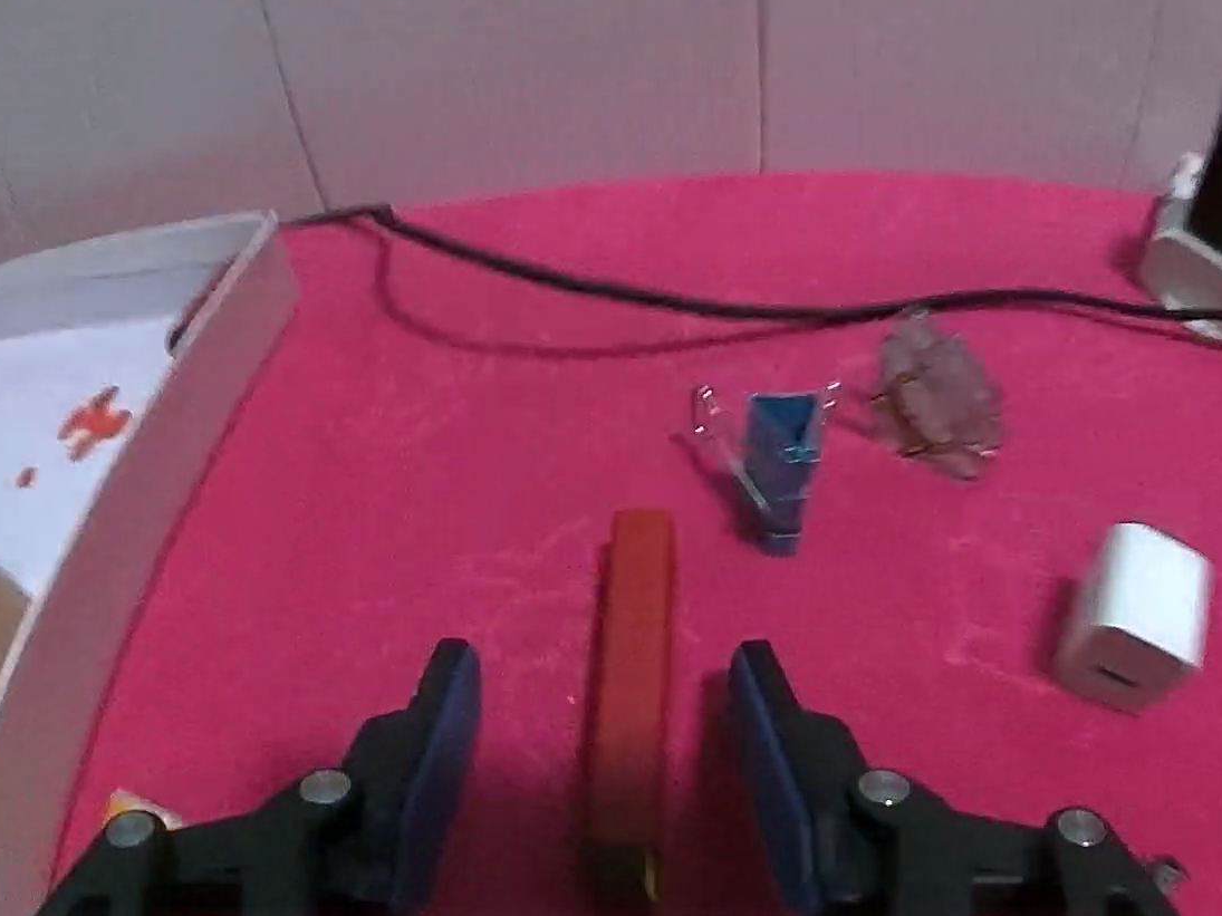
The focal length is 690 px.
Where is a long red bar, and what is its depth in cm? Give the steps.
Pixel: (633, 694)
Edges: (586, 708), (669, 713)
Size in pixels = sqrt((669 - 586)^2 + (713 - 708)^2) = 83 px
True size ≈ 1.4 cm
Distance from the camera = focal length * true size / size in pixels = 690 * 1.4 / 83 = 11.6 cm
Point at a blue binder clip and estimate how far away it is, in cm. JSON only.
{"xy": [779, 449], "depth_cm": 13.3}
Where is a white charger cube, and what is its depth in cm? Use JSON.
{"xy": [1134, 615], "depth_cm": 10.2}
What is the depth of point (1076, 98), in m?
0.220
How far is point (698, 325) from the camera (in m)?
0.203
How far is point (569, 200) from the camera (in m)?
0.264
